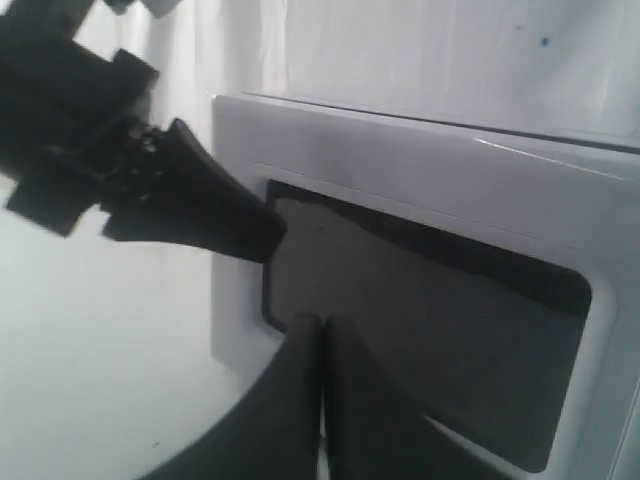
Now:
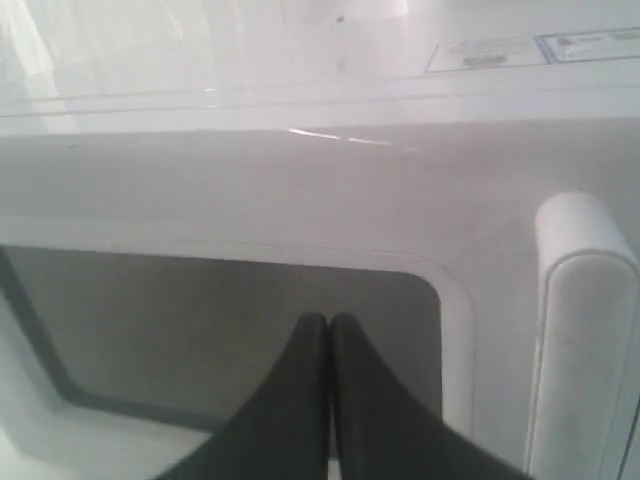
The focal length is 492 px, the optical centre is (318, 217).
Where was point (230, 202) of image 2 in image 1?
[477, 185]
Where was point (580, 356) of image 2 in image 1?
out of view
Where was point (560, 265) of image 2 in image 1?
out of view
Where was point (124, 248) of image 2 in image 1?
[387, 207]
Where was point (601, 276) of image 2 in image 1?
out of view
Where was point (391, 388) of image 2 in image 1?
on the gripper
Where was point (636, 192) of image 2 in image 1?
out of view
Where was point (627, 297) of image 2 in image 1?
out of view
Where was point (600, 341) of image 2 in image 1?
out of view
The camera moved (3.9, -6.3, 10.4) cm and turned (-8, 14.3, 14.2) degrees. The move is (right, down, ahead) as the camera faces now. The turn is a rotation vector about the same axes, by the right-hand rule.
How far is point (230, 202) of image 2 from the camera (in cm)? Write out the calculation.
Same point in image 1: (477, 185)
Lens distortion: small
With the camera's turn undone = (477, 185) rotated by (8, -14.3, -14.2) degrees = (331, 96)
Disparity in y = 96 − 202 = -106 px
Pixels from centre = 96 − 217 = -121 px
Depth = (focal length × move down − pixels from centre × move ahead) / disparity = (492 × (-6.3) − (-121) × 10.4) / (-106) = (-3099.6 − (-1258.4)) / (-106) = -1841.2 / (-106) = 17.4 cm
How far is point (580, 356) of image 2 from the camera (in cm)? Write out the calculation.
Same point in image 1: out of view, so can't triangulate
Depth ≈ 12.5 cm
